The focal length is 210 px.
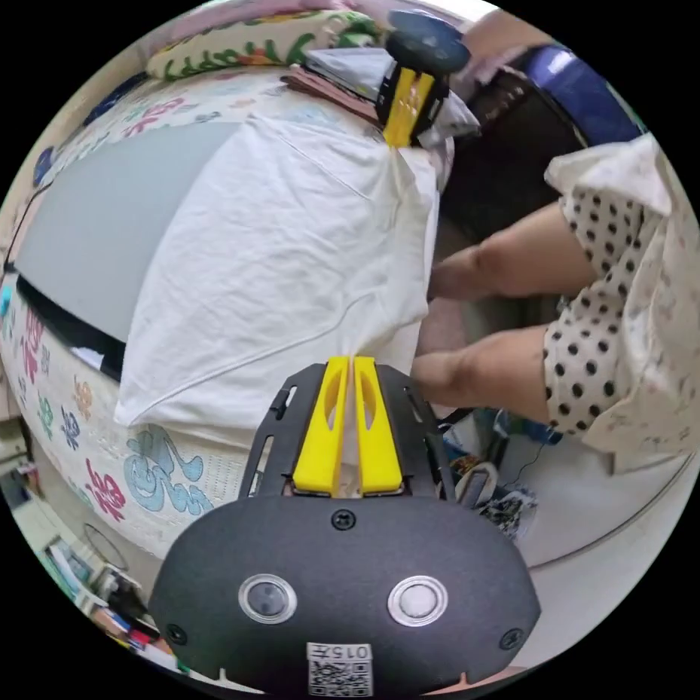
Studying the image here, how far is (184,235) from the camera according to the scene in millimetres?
291

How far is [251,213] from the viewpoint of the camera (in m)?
0.335

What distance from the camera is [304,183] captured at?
374 mm

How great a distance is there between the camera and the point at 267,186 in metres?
0.351

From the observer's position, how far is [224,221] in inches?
12.75

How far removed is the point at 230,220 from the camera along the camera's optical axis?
0.328 metres

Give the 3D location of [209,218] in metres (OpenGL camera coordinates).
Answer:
(-0.274, 0.259, -0.312)

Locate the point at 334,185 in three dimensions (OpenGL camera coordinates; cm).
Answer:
(-3.6, 36.8, -39.0)

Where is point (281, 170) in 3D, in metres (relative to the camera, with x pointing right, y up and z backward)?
(-0.155, 0.404, -0.360)

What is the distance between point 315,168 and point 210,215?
259 millimetres

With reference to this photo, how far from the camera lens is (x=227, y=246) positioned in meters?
0.324

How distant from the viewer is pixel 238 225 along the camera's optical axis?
330 mm

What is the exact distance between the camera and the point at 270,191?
1.153 feet
